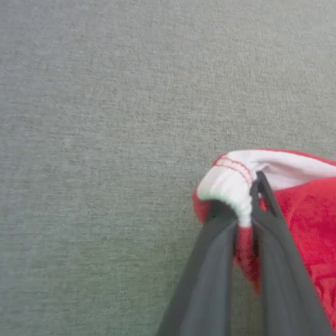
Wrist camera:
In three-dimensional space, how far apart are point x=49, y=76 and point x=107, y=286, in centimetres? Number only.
12.0
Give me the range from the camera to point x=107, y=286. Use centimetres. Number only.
12.5
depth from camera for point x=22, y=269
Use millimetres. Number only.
128
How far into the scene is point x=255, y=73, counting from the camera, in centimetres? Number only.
17.5
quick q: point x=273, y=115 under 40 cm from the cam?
yes
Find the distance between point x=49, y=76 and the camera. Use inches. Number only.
6.5
